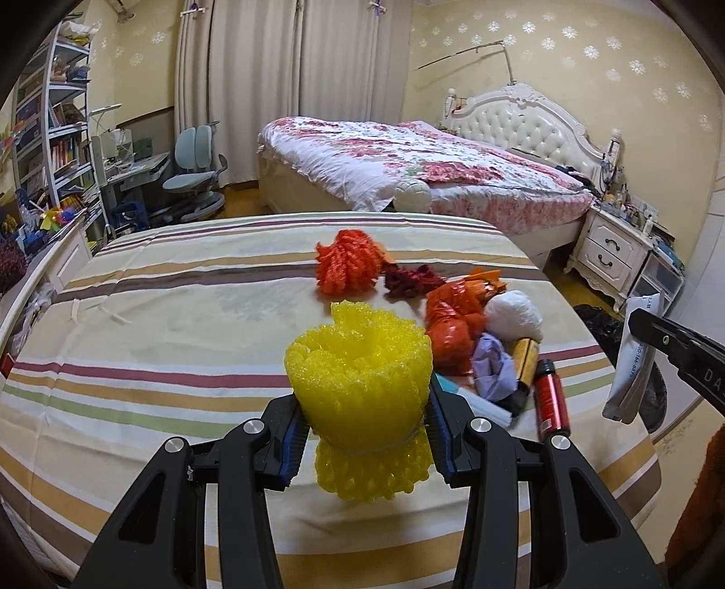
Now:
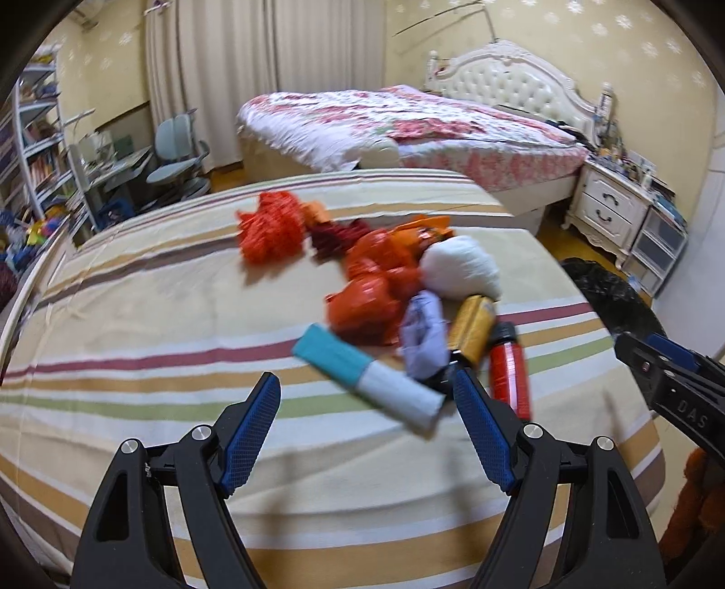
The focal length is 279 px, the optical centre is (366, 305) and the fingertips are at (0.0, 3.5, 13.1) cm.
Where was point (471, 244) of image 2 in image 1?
[524, 298]
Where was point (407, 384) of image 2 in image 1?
[488, 405]
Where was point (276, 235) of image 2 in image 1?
[357, 273]
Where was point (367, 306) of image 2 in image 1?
[457, 344]
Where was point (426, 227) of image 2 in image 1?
[486, 280]
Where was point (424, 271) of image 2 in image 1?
[488, 317]
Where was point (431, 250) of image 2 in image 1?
[495, 300]
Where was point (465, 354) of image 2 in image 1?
[525, 382]
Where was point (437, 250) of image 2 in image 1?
[500, 301]
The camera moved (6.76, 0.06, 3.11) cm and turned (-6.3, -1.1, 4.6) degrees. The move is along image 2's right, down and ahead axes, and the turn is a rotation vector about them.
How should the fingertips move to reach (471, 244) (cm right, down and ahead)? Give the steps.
Match in image 1: (524, 298)
Lens distortion: too large to triangulate
Depth ≈ 17.4 cm
Right of the camera ≈ 7.0 cm
Down from the camera ≈ -4.1 cm
Offset = (right, down, depth) − fingertips = (7.0, -4.1, 17.4) − (0.0, 3.5, 13.1) = (7.0, -7.6, 4.3) cm
Between the fingers? no
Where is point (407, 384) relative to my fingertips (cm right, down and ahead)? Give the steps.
Match in image 1: (488, 405)
Lens distortion: too large to triangulate
Depth ≈ 13.8 cm
Right of the camera ≈ 2.1 cm
Down from the camera ≈ 4.1 cm
Offset = (right, down, depth) − fingertips = (2.1, 4.1, 13.8) − (0.0, 3.5, 13.1) = (2.1, 0.6, 0.7) cm
Between the fingers? maybe
